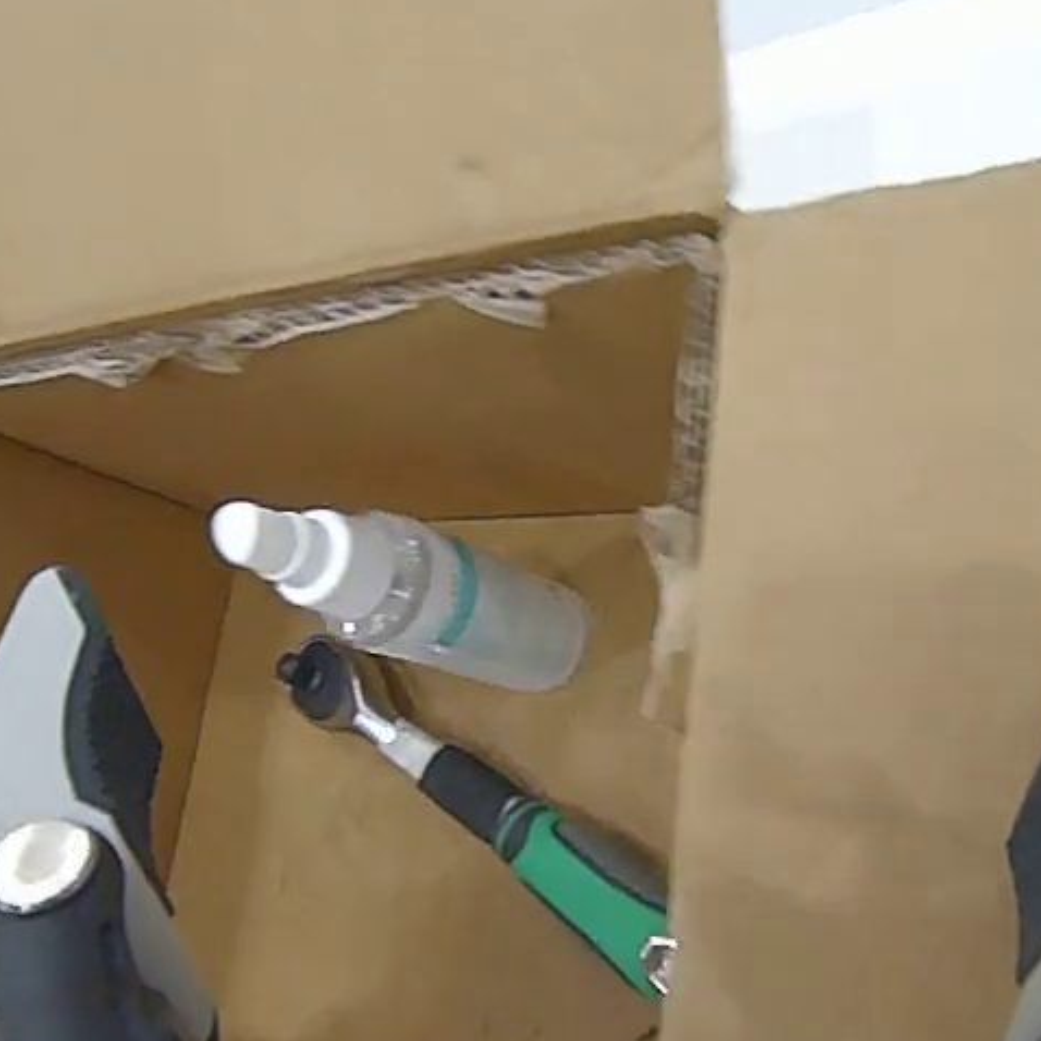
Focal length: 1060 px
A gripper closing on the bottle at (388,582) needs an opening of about 0.037m.
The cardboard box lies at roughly 0.234m from the camera.
